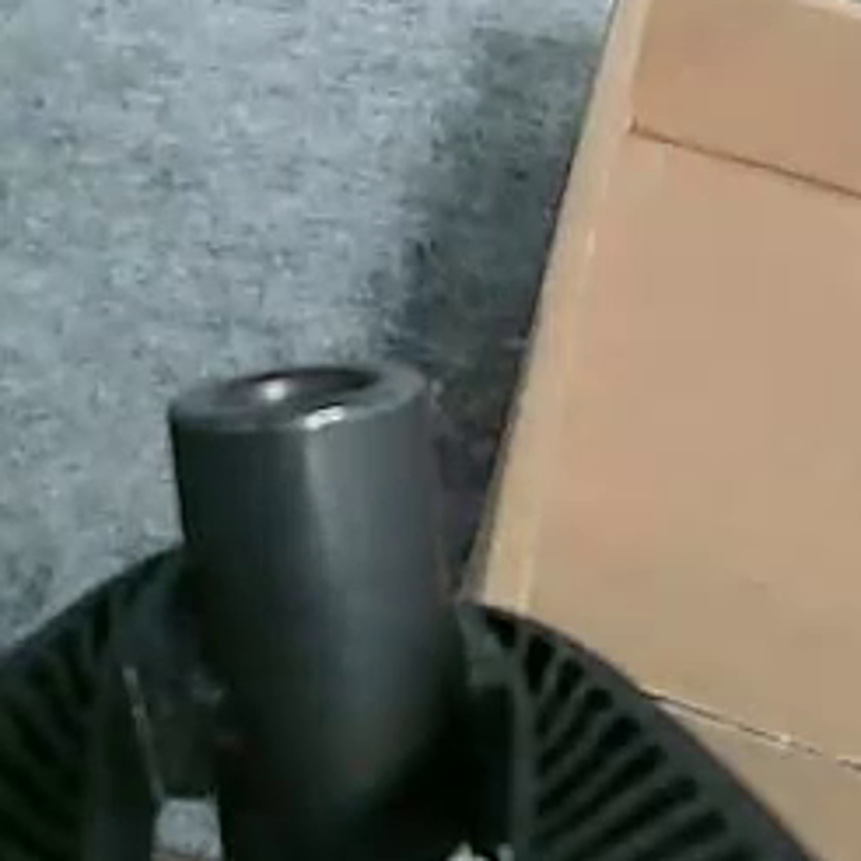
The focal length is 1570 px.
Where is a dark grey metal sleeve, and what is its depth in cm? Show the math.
Location: (299, 467)
Edges: (203, 647), (453, 615)
Apparent size = sqrt((453 - 203)**2 + (647 - 615)**2) = 252 px
Real size ~ 1.8 cm
Depth = focal length * real size / apparent size = 1570 * 1.8 / 252 = 11.2 cm
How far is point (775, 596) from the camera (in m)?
0.240
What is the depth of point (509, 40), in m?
0.325
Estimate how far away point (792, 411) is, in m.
0.267
